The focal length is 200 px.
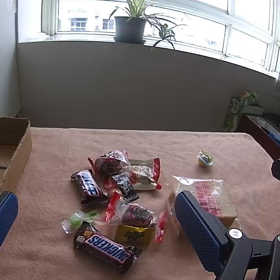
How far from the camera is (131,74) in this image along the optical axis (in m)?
0.83

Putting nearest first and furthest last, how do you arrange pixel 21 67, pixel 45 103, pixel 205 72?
pixel 21 67 < pixel 45 103 < pixel 205 72

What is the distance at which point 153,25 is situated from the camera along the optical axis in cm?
63.4

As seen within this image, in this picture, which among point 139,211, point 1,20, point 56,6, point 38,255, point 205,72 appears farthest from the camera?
point 56,6

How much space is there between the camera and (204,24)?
149.1cm

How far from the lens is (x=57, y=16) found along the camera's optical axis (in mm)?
1176

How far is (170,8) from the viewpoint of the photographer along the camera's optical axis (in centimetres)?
135.0

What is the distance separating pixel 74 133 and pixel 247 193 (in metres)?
0.41

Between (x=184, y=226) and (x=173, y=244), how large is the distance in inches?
6.98

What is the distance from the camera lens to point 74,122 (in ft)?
2.89

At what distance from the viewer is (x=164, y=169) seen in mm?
385

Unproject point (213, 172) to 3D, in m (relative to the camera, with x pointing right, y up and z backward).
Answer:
(0.161, -0.068, -0.400)

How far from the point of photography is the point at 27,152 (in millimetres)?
323

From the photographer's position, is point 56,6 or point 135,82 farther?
point 56,6

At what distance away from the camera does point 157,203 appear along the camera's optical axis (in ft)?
1.00

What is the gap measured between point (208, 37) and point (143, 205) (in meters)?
1.77

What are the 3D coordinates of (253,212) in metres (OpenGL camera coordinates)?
(0.222, -0.133, -0.307)

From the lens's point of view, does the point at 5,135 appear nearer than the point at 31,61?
Yes

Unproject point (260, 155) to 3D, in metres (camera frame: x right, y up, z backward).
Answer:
(0.357, -0.046, -0.489)

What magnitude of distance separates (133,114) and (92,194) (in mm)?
689

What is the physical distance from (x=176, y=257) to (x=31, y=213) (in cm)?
21.1

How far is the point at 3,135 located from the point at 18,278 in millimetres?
301

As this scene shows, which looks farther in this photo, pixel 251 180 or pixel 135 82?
pixel 135 82
